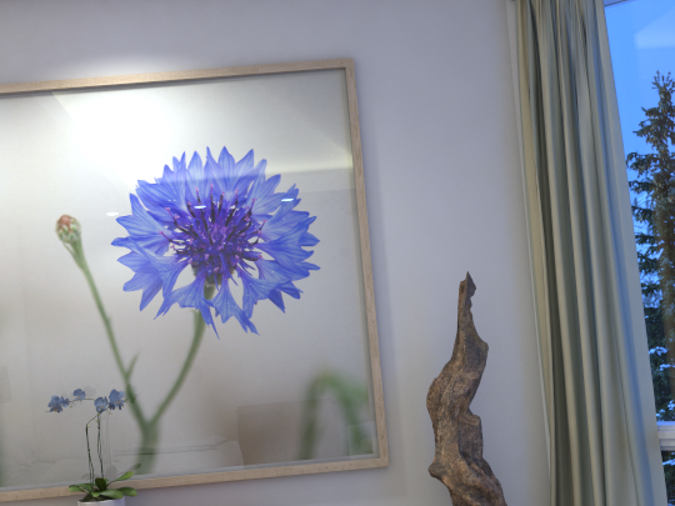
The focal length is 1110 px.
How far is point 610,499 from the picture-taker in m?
3.71

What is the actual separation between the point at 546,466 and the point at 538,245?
0.79 metres

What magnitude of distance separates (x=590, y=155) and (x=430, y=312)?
0.77m

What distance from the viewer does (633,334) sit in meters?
3.74

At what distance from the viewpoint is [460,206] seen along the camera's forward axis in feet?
13.2

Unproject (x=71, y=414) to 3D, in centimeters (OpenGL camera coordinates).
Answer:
(-93, -57, -384)

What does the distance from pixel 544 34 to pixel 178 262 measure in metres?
1.51

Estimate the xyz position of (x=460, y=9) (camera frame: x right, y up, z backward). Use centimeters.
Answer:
(44, 88, -407)

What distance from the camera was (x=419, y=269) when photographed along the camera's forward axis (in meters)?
3.98

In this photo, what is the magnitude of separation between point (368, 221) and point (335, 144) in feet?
0.99

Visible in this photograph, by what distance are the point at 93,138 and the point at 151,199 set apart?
30 centimetres

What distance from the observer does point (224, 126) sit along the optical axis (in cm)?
396

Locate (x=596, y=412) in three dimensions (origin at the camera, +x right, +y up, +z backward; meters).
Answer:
(0.88, -0.54, -3.76)

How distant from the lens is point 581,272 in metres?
3.79

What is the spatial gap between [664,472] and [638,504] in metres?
0.14

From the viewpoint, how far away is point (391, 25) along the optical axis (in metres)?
4.05

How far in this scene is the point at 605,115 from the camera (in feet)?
12.5

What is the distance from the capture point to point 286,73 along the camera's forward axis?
4.00 metres
